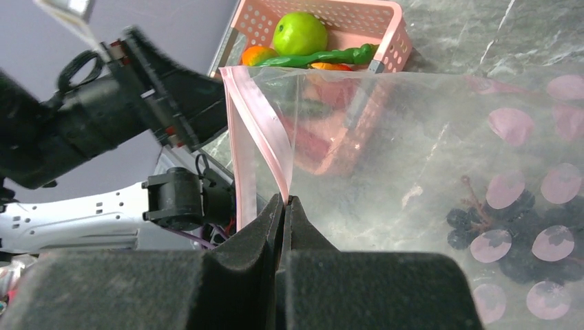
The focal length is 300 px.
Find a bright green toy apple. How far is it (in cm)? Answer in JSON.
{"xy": [301, 34], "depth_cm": 41.5}
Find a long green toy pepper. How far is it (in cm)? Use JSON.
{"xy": [359, 55], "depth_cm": 40.1}
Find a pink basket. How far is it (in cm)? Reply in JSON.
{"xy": [361, 22], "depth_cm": 39.4}
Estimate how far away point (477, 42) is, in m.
0.340
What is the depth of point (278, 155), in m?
0.135
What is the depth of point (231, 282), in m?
0.044
